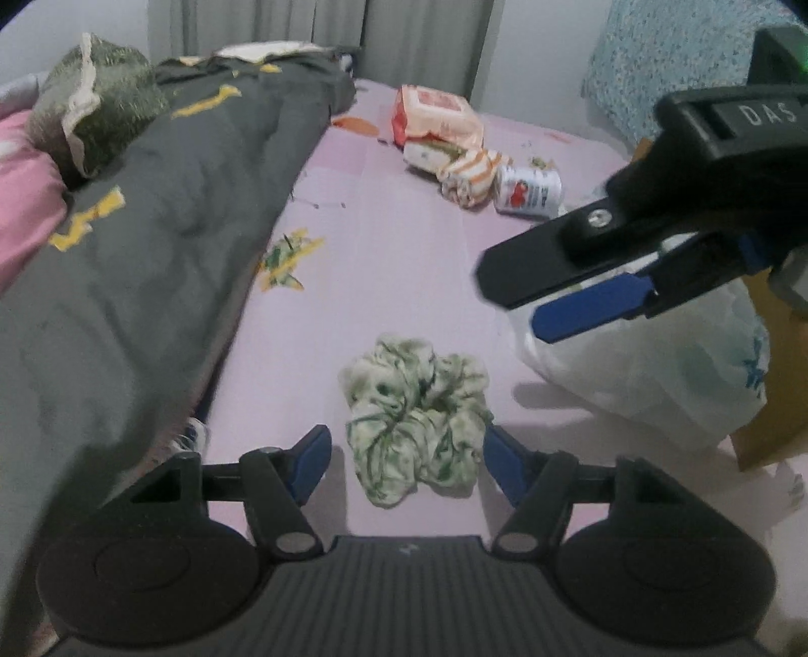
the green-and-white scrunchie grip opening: 6 centimetres
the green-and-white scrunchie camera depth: 17 centimetres
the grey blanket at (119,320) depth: 15 centimetres
